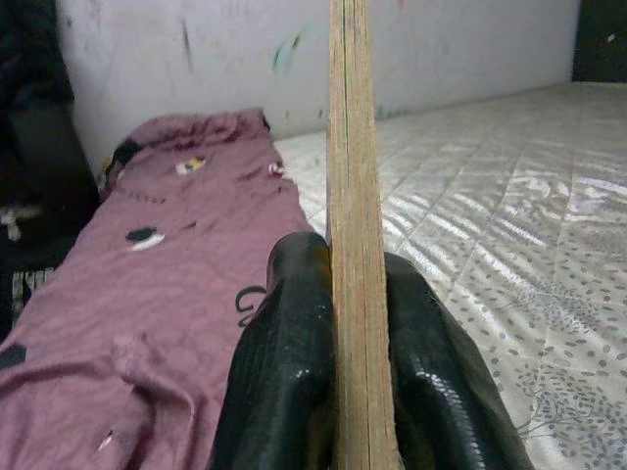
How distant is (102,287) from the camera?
1.812 feet

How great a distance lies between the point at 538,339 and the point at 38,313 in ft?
1.942

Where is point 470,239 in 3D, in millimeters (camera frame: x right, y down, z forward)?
(215, 8, 553)

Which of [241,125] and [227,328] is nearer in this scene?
[227,328]

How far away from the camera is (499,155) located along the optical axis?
87.6 cm

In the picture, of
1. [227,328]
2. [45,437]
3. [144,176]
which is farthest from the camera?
[144,176]

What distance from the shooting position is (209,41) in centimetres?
129.0

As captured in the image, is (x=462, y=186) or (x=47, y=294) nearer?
(x=47, y=294)

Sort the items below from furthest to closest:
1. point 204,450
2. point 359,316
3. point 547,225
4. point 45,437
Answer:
point 547,225 → point 45,437 → point 204,450 → point 359,316

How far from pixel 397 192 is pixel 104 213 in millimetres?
619

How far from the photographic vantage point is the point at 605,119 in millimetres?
1041

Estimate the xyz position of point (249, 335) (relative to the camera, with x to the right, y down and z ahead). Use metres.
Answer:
(-0.011, 0.017, 0.067)

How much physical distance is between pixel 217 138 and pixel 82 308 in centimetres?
87.1

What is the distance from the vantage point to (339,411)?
6.2 centimetres

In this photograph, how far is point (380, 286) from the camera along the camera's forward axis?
0.220 ft

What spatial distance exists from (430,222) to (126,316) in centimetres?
44.4

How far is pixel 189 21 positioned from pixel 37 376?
1200mm

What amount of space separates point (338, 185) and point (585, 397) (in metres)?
0.330

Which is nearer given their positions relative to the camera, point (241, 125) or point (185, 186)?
point (185, 186)

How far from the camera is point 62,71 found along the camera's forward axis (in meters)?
1.017

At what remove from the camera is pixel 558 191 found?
0.655 m

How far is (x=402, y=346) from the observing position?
62mm

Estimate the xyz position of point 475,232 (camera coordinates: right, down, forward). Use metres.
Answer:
(0.228, -0.001, 0.568)
